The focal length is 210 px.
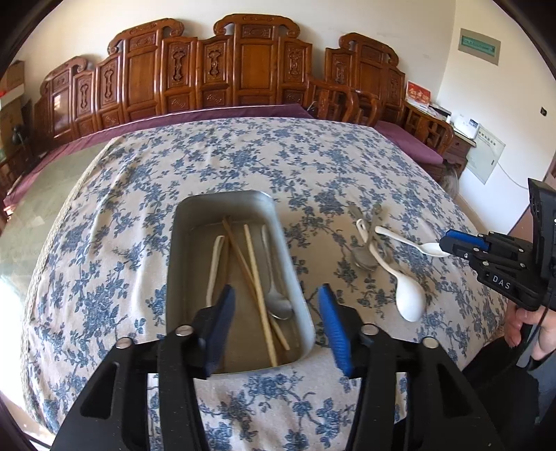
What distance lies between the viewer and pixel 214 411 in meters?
0.141

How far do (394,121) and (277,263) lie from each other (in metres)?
1.668

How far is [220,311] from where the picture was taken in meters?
0.092

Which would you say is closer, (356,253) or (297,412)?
(297,412)

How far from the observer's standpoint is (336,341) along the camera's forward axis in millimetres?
81

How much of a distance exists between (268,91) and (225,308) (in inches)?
52.42

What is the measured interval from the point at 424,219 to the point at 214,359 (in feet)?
1.462

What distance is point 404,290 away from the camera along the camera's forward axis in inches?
8.99

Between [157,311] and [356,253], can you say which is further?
[356,253]

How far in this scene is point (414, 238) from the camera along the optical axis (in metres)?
0.322

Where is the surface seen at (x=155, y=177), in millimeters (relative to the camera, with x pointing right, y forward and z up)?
(-243, 364, 117)

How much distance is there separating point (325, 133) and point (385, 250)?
44.6 cm

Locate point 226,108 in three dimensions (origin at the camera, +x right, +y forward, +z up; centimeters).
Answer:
(-29.3, 103.1, 72.2)

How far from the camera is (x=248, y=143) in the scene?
48.3cm

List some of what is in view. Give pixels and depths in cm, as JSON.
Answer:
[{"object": "grey tray", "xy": [181, 243], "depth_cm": 23.7}, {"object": "floral tablecloth", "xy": [139, 180], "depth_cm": 35.4}]

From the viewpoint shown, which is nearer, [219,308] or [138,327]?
[219,308]

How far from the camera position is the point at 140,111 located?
93.2cm

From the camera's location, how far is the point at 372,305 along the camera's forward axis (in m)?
0.235
